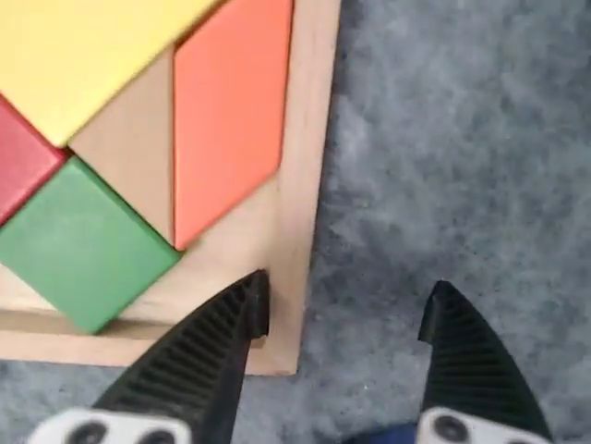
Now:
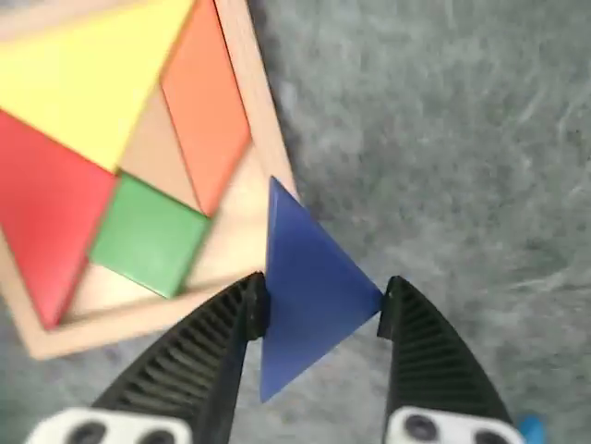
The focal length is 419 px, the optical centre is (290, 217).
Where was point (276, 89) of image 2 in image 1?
[337, 119]
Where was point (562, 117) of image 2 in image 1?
out of view
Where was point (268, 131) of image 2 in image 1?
[309, 181]
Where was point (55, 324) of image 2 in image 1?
out of view
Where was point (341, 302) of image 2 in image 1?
out of view
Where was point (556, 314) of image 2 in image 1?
out of view
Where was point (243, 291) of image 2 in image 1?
on the gripper
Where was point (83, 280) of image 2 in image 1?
out of view
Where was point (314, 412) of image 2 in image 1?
out of view
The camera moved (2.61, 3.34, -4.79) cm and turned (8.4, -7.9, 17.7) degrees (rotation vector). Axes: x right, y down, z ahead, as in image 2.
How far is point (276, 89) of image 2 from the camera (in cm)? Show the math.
In image 1: (337, 119)
Lens distortion: small
With the camera's turn undone = (337, 119) rotated by (-8.4, 7.9, -17.7) degrees = (371, 162)
Parallax in x = 371 - 276 = 95 px
Pixels from centre = 371 - 290 = 81 px
Depth = (focal length * move right - pixels from centre * move ahead) / parallax = (419 * 2.61 - 81 * (-4.79)) / 95 = (1093.59 - (-387.99)) / 95 = 1481.58 / 95 = 15.6 cm
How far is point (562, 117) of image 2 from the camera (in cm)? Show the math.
In image 1: out of view, so can't triangulate
Depth ~ 15.2 cm
